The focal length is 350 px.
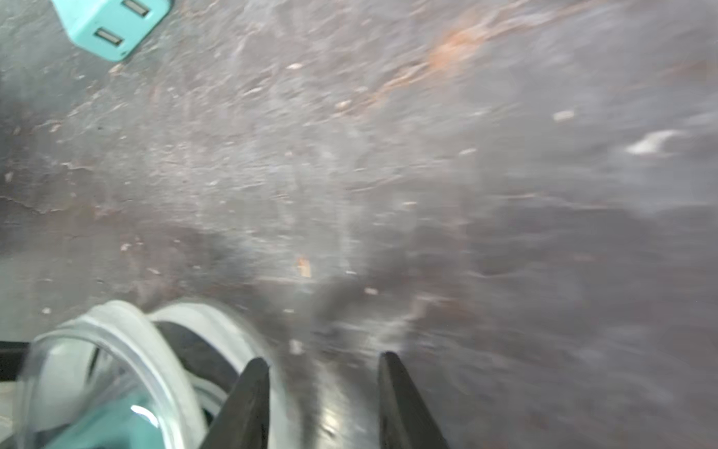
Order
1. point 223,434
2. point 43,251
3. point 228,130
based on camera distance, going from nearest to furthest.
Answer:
point 223,434 → point 228,130 → point 43,251

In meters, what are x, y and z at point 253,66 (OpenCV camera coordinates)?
(-0.042, -0.058, 0.127)

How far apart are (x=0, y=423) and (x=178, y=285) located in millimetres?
129

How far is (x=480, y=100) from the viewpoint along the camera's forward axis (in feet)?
0.348

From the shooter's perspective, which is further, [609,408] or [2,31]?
[2,31]

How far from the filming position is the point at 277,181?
12.3cm

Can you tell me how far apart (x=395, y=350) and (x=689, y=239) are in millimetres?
77

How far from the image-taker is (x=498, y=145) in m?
0.105

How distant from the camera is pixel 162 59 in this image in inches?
5.49

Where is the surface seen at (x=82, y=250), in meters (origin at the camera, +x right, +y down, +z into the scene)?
(-0.130, 0.012, 0.150)

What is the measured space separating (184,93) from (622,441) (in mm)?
174

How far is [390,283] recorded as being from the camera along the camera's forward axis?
4.42 inches

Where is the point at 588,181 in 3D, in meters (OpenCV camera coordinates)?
(0.060, -0.011, 0.099)

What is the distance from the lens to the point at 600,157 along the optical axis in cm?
9.9

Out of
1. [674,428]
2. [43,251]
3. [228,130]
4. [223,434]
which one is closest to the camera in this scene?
[223,434]

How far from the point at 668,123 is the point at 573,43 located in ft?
0.097

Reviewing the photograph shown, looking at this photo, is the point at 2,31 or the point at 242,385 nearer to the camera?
the point at 242,385

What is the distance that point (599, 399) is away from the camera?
99 millimetres

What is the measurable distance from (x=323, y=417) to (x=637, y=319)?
9.0 cm

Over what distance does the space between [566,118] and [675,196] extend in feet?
0.098

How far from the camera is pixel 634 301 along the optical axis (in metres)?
0.097

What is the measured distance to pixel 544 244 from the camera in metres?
0.102
